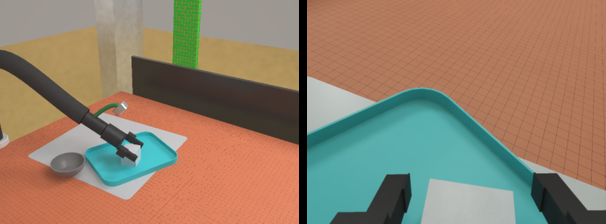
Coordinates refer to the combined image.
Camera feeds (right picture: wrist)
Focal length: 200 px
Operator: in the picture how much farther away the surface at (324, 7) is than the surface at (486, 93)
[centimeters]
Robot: 9.8 cm
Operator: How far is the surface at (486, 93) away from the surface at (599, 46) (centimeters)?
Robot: 28.8 cm
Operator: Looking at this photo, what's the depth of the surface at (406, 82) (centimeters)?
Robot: 25.1 cm
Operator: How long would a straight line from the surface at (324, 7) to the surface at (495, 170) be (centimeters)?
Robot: 39.4 cm
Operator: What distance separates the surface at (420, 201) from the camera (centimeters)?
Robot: 15.7 cm
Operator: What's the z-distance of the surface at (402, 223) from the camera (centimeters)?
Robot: 14.5 cm
